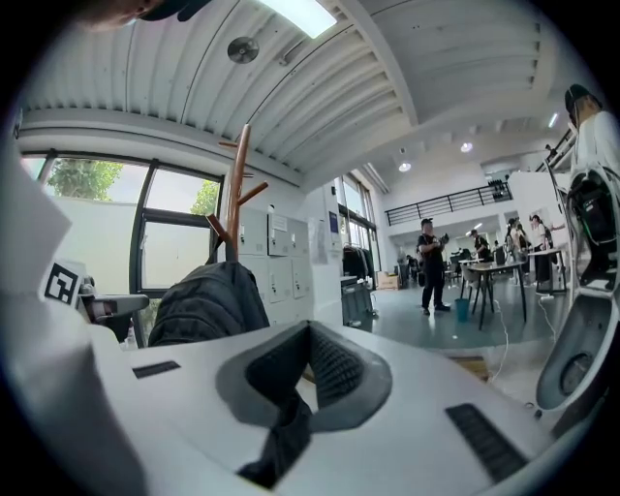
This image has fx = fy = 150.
Query: Who is nearer to the camera, point column 204, row 143 or point column 403, row 288?
Result: point column 204, row 143
Query: Between point column 401, row 278 and point column 249, row 167, which is at greater depth?
Result: point column 401, row 278
Query: In terms of distance to the camera, which is greater: point column 184, row 240 or point column 273, row 190?
Result: point column 273, row 190
Query: Not the pixel distance, the real one: how far is point column 273, row 190 from point column 204, row 143? [m]
Result: 1.11
Query: From the camera, how far is point column 370, row 119? [m]
Result: 1.36
Query: How much distance lies between point column 403, row 288 and point column 401, row 278, point to point? [m]
Result: 0.40
